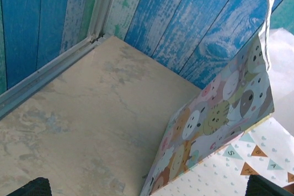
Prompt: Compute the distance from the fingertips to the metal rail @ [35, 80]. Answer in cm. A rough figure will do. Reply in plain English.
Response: About 43 cm straight-line.

